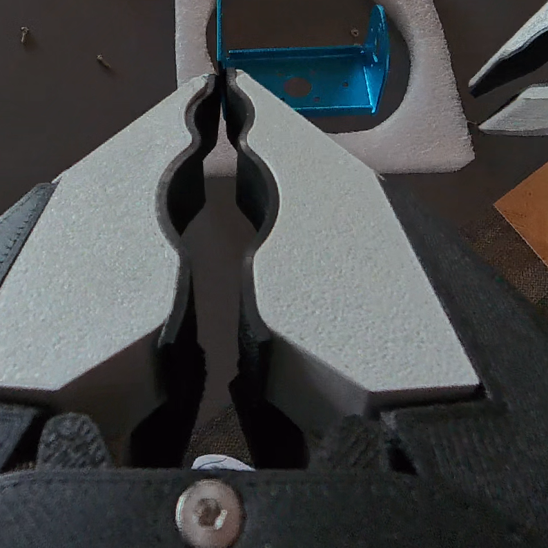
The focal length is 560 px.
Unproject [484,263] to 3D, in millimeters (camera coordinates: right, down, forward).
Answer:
(30, -3, 85)

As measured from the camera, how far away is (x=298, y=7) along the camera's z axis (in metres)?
0.23

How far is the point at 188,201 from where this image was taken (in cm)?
10.6

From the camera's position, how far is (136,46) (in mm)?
216

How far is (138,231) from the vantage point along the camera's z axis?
86mm

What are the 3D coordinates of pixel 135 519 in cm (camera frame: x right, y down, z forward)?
(-1.3, 2.1, 5.7)

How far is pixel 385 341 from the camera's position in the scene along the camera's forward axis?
7.6 cm

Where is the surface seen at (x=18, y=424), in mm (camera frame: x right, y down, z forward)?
(-29, 15, 66)

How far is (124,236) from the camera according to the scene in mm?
85

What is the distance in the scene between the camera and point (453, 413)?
0.07 meters

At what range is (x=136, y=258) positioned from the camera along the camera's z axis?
3.24 inches

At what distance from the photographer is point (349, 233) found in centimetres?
8.8
